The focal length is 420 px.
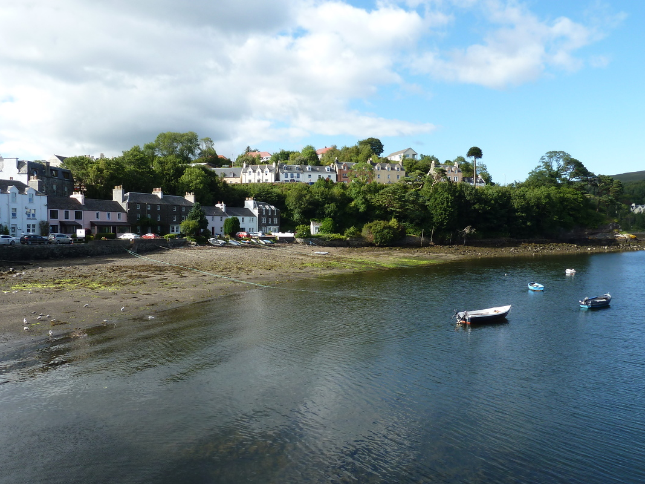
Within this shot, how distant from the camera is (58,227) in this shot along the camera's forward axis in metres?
62.3

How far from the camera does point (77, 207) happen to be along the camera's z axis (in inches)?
2514

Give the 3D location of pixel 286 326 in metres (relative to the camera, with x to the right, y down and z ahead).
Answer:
(-2.48, 5.87, 28.84)

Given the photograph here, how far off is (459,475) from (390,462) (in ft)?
7.12

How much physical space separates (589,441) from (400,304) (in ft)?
70.0

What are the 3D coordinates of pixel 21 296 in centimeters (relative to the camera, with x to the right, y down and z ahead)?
(-2300, 420, 3142)

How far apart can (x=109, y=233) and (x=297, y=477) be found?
58235 mm

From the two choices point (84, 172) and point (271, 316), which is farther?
point (84, 172)

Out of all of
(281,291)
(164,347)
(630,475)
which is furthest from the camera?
(281,291)

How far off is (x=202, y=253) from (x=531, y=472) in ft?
171

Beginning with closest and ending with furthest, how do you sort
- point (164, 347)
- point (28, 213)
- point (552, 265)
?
1. point (164, 347)
2. point (28, 213)
3. point (552, 265)

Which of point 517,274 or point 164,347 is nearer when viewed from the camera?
point 164,347

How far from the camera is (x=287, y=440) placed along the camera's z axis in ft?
48.6

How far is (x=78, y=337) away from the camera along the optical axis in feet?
78.8

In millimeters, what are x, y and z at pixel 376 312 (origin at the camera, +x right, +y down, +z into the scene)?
(4381, 5692, 33568)

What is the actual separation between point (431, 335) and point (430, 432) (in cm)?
1254

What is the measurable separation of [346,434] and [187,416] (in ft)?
20.4

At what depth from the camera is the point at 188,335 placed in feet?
84.3

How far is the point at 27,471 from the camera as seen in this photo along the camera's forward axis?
41.6 ft

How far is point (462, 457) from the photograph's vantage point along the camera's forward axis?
1414 centimetres

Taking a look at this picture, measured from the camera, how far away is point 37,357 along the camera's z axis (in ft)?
68.5

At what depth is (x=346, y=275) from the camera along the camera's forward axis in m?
52.7

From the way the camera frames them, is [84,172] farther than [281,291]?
Yes
